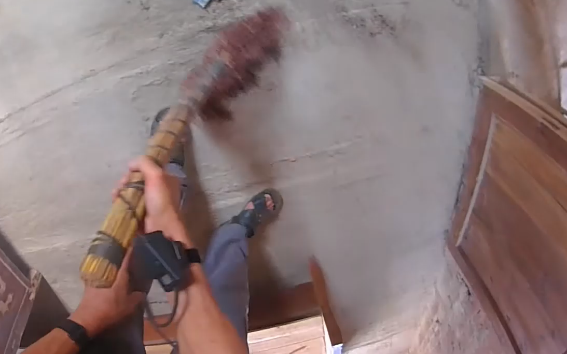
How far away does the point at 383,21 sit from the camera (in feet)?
2.712

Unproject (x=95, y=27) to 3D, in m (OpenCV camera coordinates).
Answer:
(-0.478, -0.403, 0.667)

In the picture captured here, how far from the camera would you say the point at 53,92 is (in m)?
0.725

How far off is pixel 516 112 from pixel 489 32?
0.290 m

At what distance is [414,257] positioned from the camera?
1502 mm

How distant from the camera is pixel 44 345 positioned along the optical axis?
0.988 ft

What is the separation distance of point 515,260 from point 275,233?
942 millimetres

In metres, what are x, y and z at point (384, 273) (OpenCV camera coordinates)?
(0.533, 0.486, 1.530)

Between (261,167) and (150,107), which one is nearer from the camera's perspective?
(150,107)

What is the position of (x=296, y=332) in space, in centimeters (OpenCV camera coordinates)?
(6.9, 59.3, 112.4)

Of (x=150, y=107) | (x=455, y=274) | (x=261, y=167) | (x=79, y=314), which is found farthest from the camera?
(x=455, y=274)

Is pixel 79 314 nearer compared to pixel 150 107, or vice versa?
pixel 79 314

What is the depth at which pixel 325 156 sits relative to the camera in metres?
1.072

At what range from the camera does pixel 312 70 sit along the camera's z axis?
88.8 cm

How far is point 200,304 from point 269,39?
2.149 ft

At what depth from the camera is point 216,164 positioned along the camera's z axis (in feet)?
3.243

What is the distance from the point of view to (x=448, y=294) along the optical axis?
4.940 ft

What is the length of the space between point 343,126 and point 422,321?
5.485 feet

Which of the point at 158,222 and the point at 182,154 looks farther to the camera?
the point at 182,154

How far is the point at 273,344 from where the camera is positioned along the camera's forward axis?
3.796ft

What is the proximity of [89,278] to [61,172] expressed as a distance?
78.1 centimetres

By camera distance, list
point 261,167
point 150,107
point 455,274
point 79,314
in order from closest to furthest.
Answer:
point 79,314, point 150,107, point 261,167, point 455,274

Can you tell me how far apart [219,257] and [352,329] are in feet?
4.308
